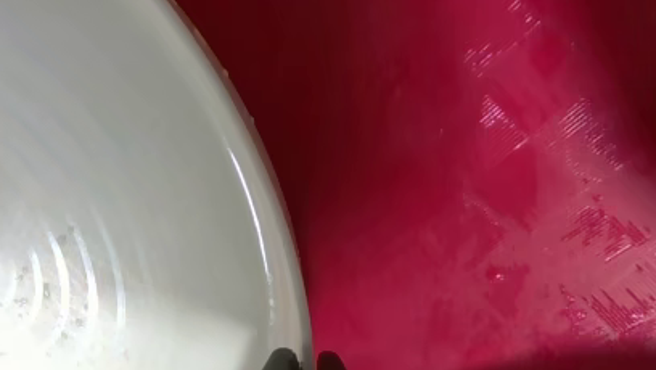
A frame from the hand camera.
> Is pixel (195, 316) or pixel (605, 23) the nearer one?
pixel (605, 23)
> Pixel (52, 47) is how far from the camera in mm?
approx. 95 mm
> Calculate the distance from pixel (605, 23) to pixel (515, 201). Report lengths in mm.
approx. 31 mm
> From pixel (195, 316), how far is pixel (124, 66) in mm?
approx. 53 mm
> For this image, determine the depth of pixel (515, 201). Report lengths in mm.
approx. 91 mm
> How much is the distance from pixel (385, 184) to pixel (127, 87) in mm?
approx. 50 mm
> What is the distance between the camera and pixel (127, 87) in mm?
approx. 94 mm
